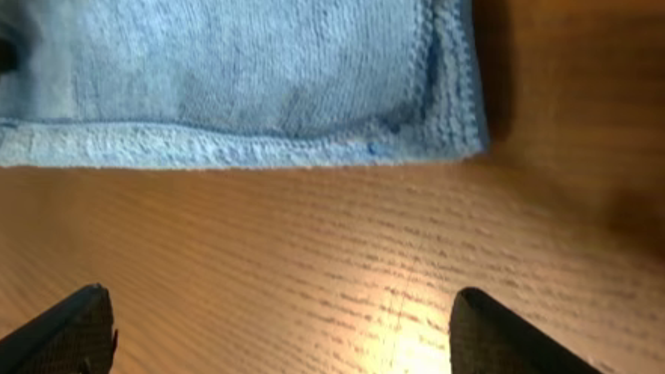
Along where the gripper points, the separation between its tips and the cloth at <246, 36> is 9.2 cm.
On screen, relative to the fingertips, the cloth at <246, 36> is higher.
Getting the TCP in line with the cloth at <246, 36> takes 1.1 cm left and 3.6 cm up.
